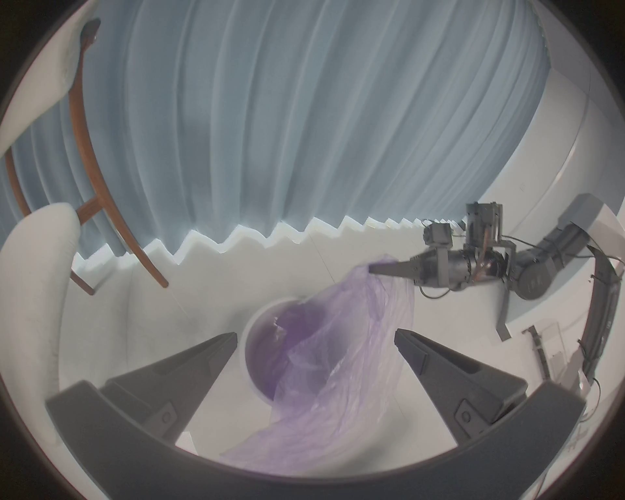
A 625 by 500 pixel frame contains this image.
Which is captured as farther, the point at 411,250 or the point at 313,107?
the point at 411,250

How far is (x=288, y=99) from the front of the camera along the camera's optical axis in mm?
338

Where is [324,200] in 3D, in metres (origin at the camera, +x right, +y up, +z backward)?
(0.058, 0.234, -0.771)

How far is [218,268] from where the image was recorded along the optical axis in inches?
22.47

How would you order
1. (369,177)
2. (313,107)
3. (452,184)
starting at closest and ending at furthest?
(313,107), (369,177), (452,184)

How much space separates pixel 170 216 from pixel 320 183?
0.528m

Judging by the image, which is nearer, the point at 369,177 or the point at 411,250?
the point at 369,177

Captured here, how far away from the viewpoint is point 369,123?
50.9cm

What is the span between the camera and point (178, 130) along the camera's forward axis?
0.310 metres

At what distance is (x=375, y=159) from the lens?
23.29 inches

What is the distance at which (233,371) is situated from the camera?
391 mm

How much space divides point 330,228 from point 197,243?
64.3cm

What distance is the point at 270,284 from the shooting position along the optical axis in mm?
600

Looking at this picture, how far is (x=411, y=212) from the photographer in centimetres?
108.3

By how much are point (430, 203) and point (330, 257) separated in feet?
3.082

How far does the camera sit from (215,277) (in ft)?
1.794

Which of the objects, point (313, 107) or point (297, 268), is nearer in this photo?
point (313, 107)

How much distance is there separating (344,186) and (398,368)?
2.541 ft

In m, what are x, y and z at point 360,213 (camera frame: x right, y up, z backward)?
(0.269, 0.209, -0.906)

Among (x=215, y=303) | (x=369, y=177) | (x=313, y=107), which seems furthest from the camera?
(x=369, y=177)

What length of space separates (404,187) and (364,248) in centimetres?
42.9

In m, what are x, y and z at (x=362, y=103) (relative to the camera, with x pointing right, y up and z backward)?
(0.170, 0.503, -0.450)

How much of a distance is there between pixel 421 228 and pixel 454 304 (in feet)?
2.272
